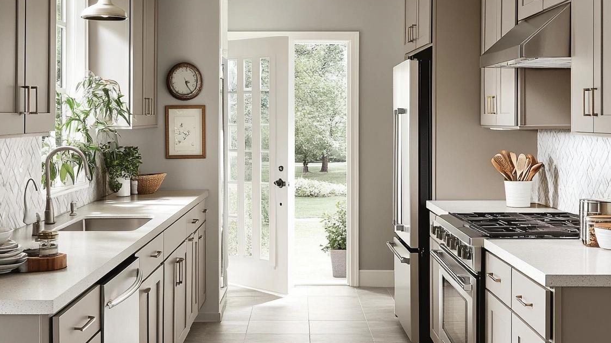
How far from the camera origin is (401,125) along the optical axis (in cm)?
448

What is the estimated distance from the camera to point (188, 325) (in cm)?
424

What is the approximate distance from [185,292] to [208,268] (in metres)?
0.84

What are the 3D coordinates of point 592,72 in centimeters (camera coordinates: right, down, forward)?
(115, -40, 267)

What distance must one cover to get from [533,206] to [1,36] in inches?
123

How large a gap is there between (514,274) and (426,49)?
2300 millimetres

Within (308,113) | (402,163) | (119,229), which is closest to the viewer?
(119,229)

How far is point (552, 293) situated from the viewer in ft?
7.36

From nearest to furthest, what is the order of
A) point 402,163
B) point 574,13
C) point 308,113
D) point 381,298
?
point 574,13, point 402,163, point 381,298, point 308,113

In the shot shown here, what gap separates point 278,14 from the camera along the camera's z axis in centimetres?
600

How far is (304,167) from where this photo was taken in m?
10.4

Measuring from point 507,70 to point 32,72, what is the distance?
2.48 m

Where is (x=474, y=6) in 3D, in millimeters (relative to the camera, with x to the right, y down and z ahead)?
(1070, -1040, 4187)

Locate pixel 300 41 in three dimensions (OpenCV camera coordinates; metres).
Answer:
(-0.05, -1.17, 5.98)

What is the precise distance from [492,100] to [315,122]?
20.6ft

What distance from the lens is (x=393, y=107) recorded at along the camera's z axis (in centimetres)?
522

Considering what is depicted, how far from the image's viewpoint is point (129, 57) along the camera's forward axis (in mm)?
4208

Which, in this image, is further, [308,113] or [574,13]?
[308,113]

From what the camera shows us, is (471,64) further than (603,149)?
Yes

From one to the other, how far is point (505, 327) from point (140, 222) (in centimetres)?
198

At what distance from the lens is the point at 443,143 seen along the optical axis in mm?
4194

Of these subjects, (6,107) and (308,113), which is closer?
(6,107)

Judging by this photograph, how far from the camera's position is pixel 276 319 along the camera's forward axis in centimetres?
500
